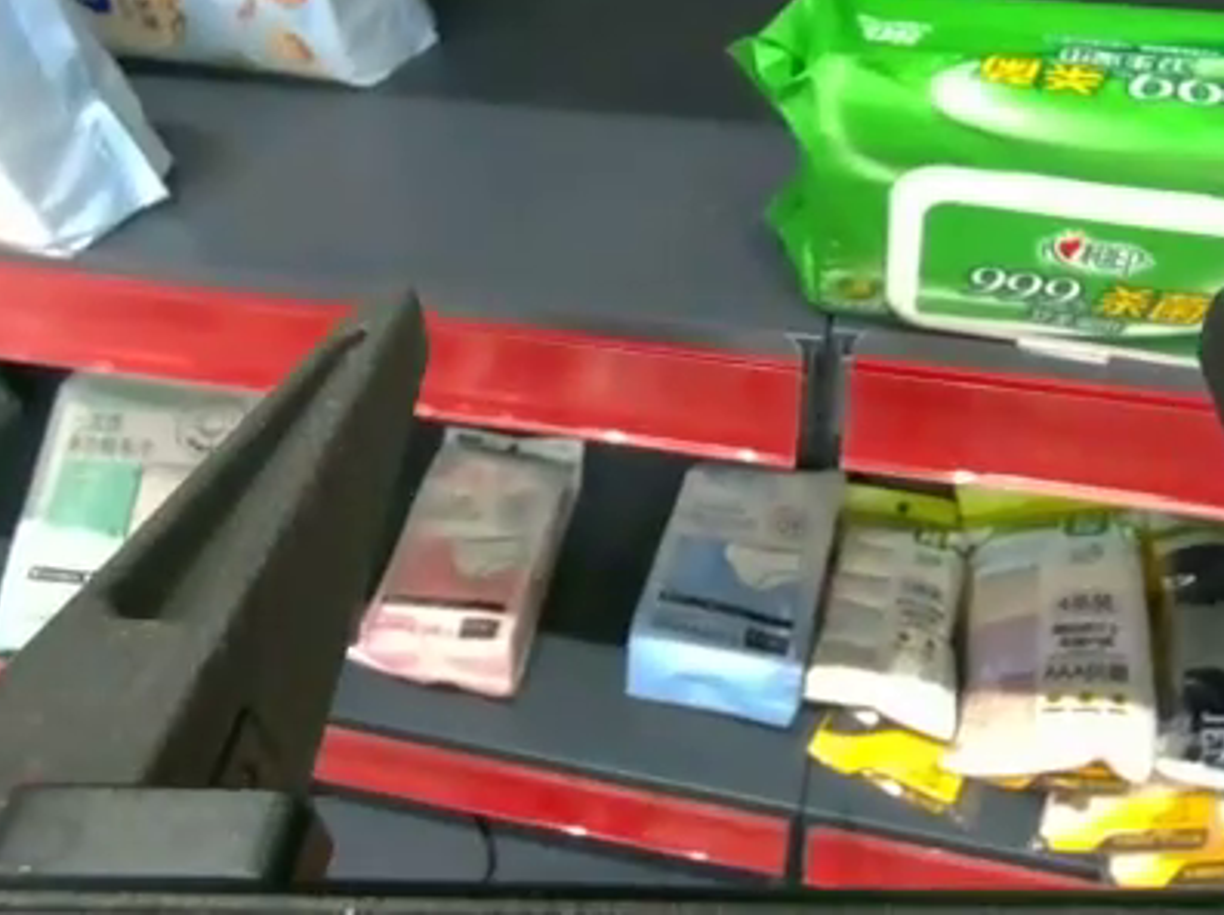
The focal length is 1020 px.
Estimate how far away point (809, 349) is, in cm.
35.4
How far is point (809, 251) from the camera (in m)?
0.34
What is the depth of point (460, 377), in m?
0.38
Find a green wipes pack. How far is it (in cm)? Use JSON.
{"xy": [1086, 161], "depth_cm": 26.7}
